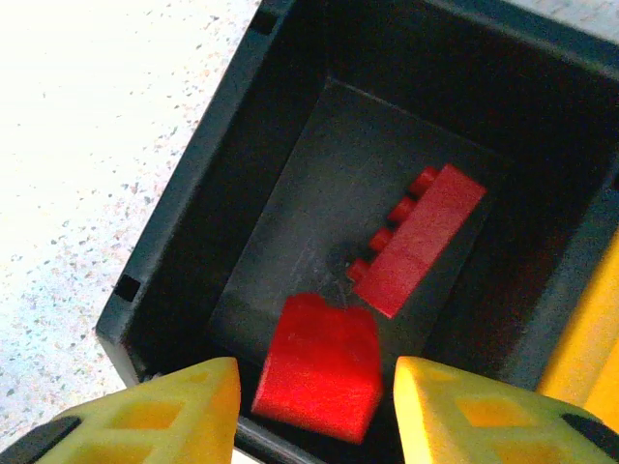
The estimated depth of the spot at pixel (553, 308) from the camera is 10.2 centimetres.
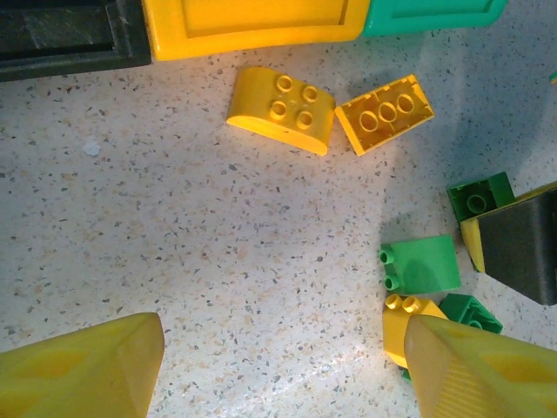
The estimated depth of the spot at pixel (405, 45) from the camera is 25.0 centimetres.
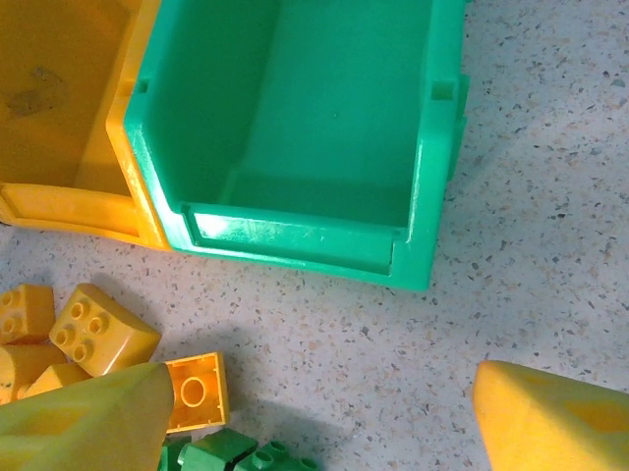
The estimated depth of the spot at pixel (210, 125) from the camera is 18.5 centimetres.
